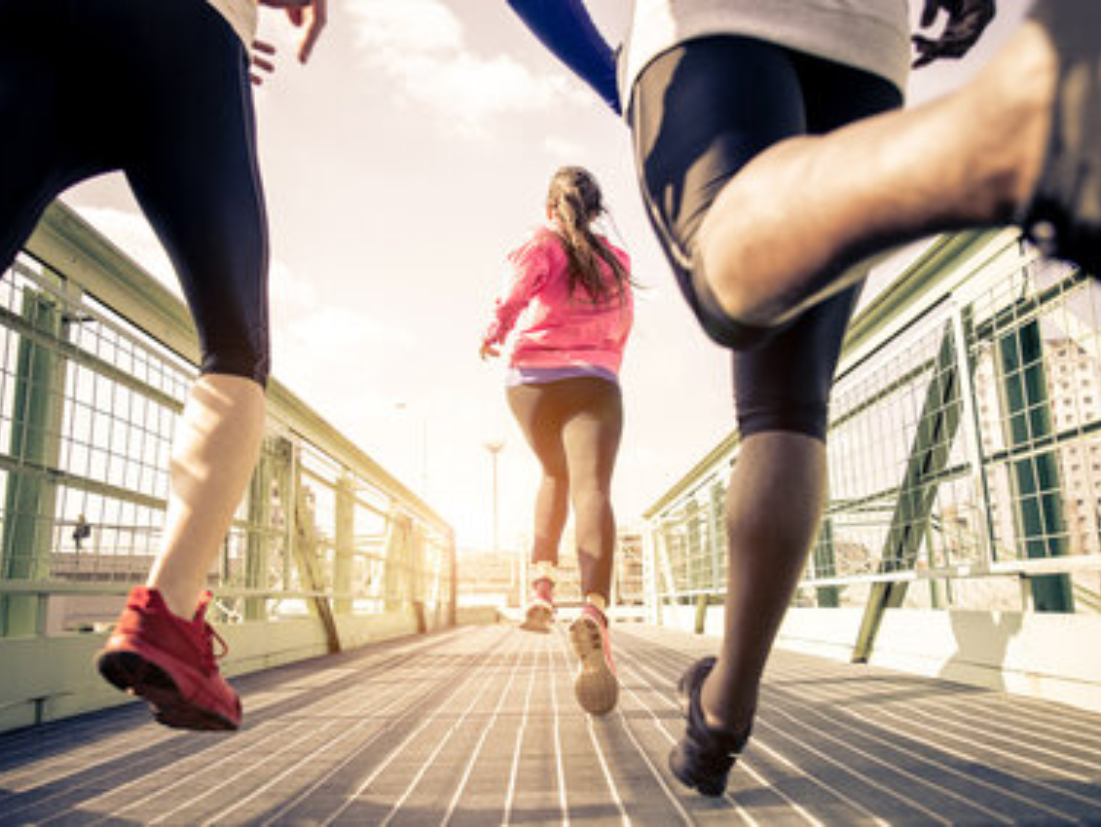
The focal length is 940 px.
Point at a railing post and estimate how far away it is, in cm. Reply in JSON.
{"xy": [33, 466], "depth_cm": 249.8}
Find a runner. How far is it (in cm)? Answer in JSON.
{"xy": [570, 407], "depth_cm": 278.8}
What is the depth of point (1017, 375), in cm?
272.0
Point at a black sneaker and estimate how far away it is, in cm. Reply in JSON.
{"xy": [702, 740], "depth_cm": 133.5}
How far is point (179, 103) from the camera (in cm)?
127.5
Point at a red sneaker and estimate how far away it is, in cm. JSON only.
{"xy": [170, 664], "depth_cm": 116.9}
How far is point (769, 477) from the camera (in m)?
1.284
